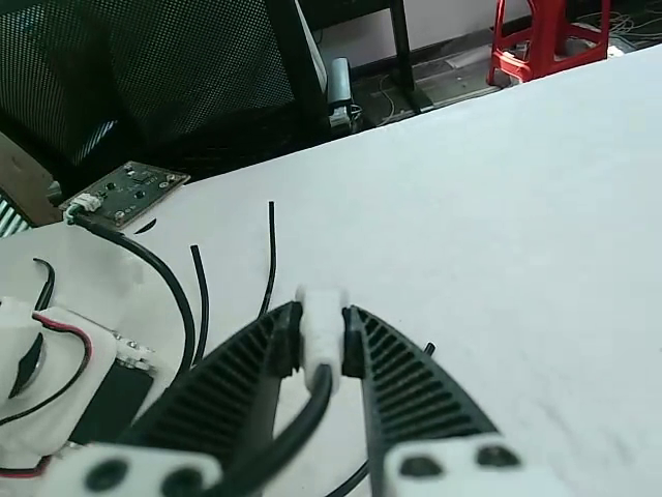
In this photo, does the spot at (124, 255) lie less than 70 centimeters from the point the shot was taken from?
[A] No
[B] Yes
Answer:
B
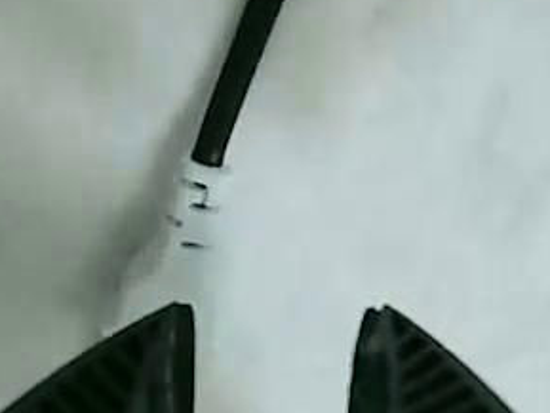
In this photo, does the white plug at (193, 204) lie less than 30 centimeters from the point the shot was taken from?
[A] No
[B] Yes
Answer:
B
